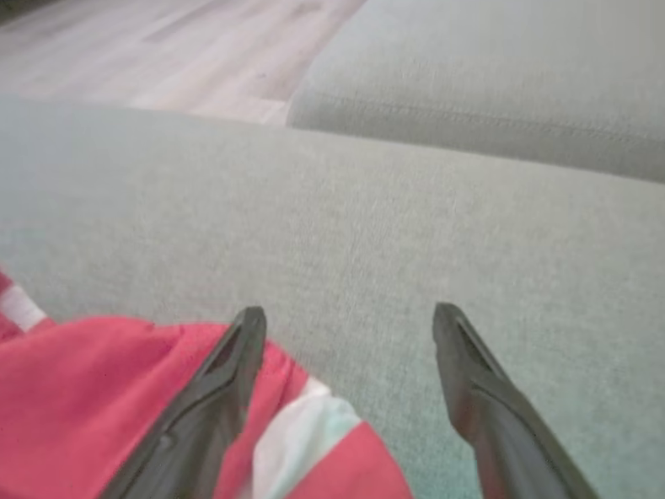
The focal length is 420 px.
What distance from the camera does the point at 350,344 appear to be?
0.518 feet

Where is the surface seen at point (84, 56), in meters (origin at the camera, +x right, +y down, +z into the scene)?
(-0.848, -0.658, 1.479)

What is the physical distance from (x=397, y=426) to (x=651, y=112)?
1.291 ft

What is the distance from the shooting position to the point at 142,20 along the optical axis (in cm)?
173.6

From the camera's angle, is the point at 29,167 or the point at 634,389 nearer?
the point at 634,389

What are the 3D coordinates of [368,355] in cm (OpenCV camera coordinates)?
(1.4, 4.0, 15.4)

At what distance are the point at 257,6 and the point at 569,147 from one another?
176.7cm

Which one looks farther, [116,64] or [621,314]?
[116,64]

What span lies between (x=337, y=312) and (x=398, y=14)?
1.574 feet

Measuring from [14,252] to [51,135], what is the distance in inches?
5.40

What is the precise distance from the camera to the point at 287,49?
1449 millimetres

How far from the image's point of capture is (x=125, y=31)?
1.653 meters

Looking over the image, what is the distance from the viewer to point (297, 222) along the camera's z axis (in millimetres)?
215

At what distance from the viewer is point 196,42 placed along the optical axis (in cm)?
152.6

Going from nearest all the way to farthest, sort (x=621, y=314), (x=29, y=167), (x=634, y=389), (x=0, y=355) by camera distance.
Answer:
1. (x=0, y=355)
2. (x=634, y=389)
3. (x=621, y=314)
4. (x=29, y=167)

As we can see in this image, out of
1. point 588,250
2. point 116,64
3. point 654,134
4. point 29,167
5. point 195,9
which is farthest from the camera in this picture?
point 195,9

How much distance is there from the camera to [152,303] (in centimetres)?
17.7

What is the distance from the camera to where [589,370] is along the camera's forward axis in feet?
0.483

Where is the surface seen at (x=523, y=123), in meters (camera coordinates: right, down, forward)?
(0.176, -0.116, 0.388)

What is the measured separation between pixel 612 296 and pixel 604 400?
2.15 inches

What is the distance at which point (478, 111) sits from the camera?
40.0cm

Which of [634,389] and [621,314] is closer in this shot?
[634,389]

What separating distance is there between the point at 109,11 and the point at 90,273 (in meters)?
2.119
